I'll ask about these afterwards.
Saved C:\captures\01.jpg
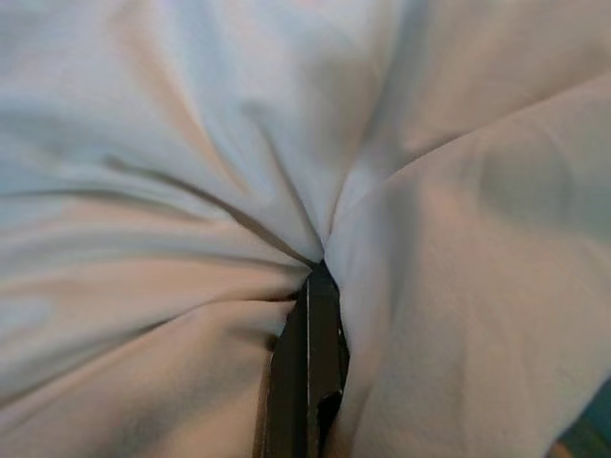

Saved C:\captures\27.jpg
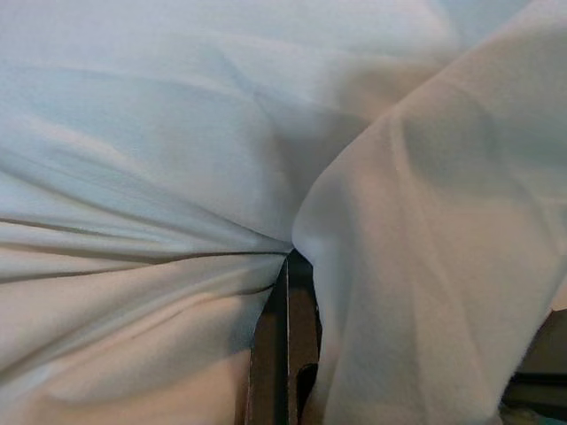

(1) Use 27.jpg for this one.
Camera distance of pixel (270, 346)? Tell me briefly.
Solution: By my estimate, pixel (270, 346) is 2.7 inches from the camera.
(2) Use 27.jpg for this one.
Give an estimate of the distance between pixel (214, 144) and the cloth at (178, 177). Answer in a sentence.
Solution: A string stretched from pixel (214, 144) to the cloth at (178, 177) would measure 0.4 inches.
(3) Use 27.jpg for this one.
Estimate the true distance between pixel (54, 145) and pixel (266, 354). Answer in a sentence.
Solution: Taking depth into account, pixel (54, 145) and pixel (266, 354) are 2.4 inches apart.
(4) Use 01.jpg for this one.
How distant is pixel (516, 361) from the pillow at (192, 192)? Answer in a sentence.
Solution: The pillow at (192, 192) and pixel (516, 361) sit about 2.7 inches from each other.
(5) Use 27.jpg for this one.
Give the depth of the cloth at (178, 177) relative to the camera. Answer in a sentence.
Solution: From where the picture was taken, the cloth at (178, 177) is about 3.2 inches away.
